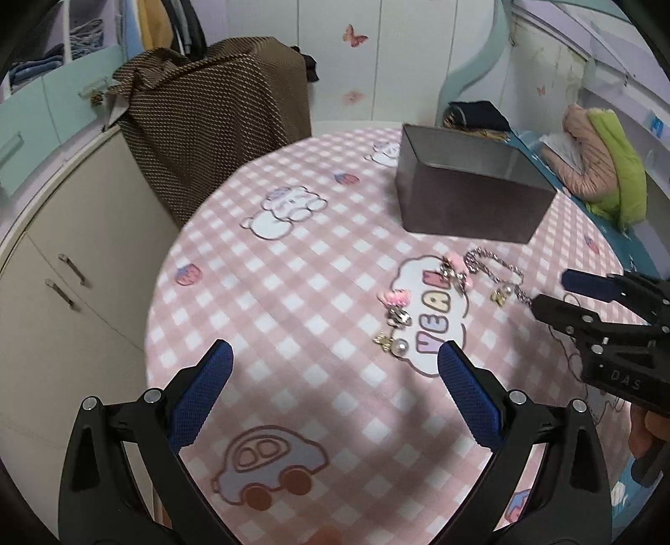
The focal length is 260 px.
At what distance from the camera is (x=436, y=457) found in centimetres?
10.7

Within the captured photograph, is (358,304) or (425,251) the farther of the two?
(425,251)

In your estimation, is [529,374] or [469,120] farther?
[469,120]

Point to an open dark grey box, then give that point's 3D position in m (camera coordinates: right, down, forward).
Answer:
(469, 201), at (0.108, -0.055, 0.182)

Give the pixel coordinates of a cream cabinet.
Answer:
(63,273)

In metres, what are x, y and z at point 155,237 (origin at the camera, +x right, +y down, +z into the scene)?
(-0.611, -0.110, 0.710)

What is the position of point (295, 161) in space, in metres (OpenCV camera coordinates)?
(-0.050, -0.135, 0.300)

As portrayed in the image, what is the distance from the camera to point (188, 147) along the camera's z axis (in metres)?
0.591

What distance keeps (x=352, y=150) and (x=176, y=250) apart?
0.248 metres

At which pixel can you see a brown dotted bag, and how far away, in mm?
(218, 109), 508 mm

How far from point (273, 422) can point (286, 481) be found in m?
0.036

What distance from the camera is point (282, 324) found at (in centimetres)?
16.3

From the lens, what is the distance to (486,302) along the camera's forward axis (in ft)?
0.559

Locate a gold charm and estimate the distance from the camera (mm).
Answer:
(499, 295), 173 mm

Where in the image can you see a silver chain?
(498, 268)

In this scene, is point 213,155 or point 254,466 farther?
point 213,155

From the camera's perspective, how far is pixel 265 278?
0.611 ft

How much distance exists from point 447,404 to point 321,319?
0.097 metres

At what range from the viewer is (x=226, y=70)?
1.421 feet

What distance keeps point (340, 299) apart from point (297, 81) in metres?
0.835

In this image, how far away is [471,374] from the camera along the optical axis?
0.080 m

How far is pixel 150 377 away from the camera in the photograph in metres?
0.130
